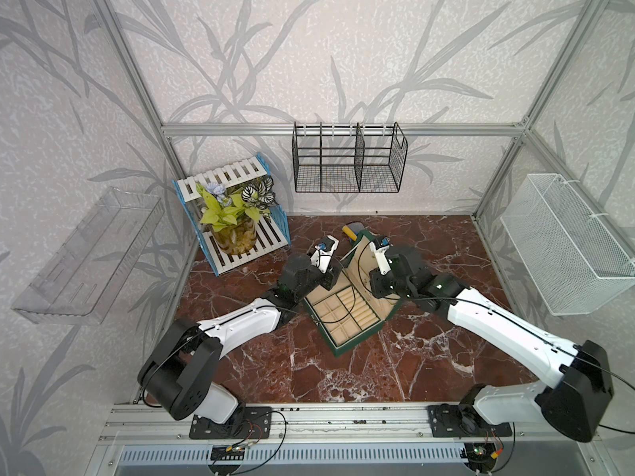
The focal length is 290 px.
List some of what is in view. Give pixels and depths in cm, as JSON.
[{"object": "black wire basket", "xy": [326, 158], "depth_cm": 108.1}, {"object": "white mesh basket", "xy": [576, 267], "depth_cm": 64.3}, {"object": "aluminium base rail", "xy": [363, 440], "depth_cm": 73.5}, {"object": "white blue slatted crate", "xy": [272, 233], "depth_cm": 114.2}, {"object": "yellow handled brush", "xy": [352, 229], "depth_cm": 115.4}, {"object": "potted plant glass vase", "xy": [232, 215], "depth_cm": 88.1}]
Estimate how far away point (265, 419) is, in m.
0.748
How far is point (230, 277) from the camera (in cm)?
103.9
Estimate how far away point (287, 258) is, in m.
0.664
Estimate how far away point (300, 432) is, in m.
0.737
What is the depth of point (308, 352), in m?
0.869
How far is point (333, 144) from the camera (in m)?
1.029
